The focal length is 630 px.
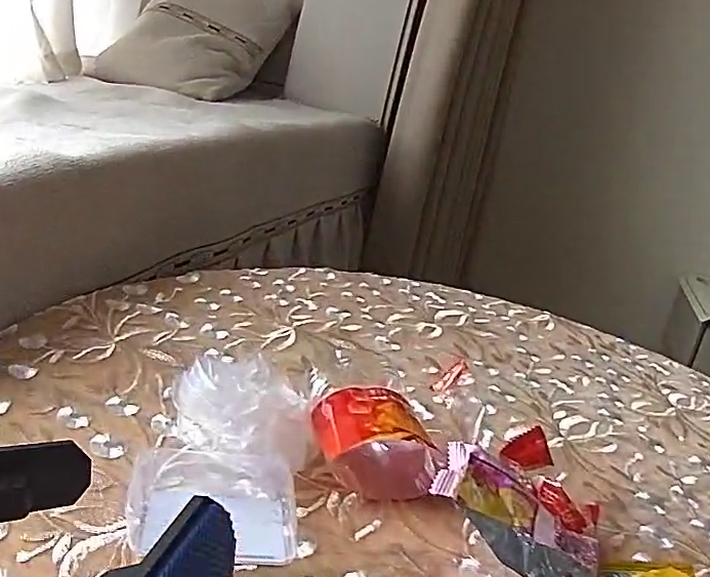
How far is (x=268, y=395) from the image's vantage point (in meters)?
0.35

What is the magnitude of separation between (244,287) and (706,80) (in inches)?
52.36

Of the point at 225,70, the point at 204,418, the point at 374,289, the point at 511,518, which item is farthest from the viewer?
the point at 225,70

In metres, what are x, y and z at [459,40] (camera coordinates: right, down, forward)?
(0.174, -0.455, 1.079)

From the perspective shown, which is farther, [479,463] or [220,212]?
[220,212]

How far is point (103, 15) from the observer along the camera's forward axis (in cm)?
131.3

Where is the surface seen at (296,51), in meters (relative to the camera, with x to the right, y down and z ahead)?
(-0.142, -0.509, 1.301)

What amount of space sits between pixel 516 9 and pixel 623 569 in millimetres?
1253

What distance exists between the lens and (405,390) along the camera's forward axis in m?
0.48

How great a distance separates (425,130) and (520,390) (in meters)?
0.74

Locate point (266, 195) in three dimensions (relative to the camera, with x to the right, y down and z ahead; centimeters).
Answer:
(-12.5, -12.9, 86.8)

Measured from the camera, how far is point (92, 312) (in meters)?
0.51

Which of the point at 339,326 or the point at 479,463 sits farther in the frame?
the point at 339,326

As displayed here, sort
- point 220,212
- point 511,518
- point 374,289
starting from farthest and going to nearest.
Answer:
1. point 220,212
2. point 374,289
3. point 511,518

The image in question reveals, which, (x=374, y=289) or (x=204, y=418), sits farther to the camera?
(x=374, y=289)

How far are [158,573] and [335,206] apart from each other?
3.417ft

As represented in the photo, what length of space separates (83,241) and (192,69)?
75.0 cm

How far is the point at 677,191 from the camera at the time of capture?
1451mm

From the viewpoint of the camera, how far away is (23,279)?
47.6cm

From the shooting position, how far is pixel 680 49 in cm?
135.3

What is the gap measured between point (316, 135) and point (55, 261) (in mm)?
563

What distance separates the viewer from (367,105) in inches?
49.92

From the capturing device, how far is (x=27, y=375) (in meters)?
0.40
